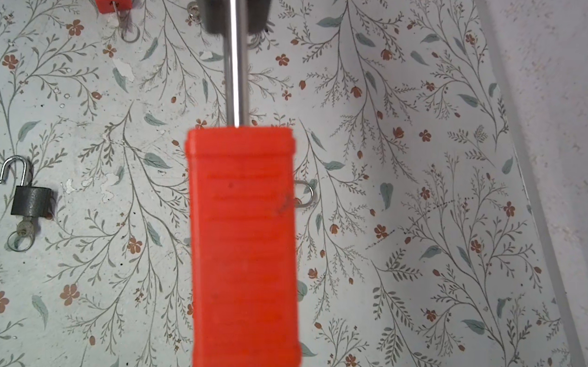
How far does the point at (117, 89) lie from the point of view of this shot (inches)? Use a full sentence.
In this image, the depth of the point at (117, 89) is roughly 13.0 in.
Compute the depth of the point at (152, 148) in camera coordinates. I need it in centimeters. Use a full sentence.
Seen from the camera, the point at (152, 148) lies at a depth of 33.2 cm.
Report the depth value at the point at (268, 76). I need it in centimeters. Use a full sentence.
The range from the camera to the point at (268, 76) is 39.5 cm.
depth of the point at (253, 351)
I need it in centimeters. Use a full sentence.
The point at (253, 351) has a depth from the camera of 5.9 cm.
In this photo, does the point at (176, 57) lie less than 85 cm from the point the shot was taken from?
Yes.
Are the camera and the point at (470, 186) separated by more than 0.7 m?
No.
